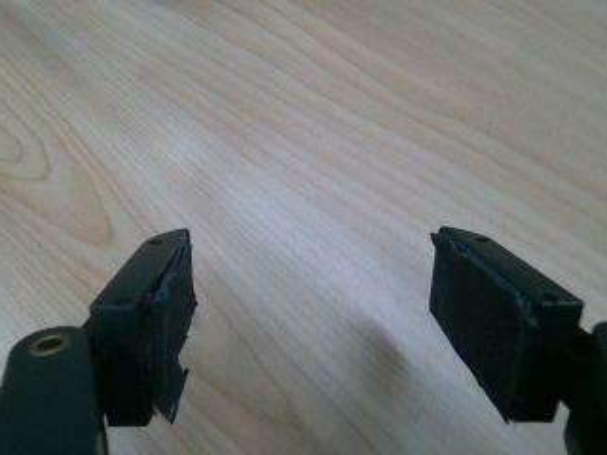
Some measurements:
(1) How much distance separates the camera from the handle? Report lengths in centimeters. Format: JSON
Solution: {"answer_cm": null}
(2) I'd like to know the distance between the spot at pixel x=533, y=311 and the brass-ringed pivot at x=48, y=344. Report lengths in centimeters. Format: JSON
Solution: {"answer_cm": 8}
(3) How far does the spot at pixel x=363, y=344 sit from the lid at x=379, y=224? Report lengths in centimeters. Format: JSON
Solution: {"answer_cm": null}
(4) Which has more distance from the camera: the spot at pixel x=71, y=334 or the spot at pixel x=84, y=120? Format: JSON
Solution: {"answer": "spot at pixel x=84, y=120"}
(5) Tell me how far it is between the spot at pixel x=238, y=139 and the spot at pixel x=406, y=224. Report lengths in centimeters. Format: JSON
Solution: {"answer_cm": 7}
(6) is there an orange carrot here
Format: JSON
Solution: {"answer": false}
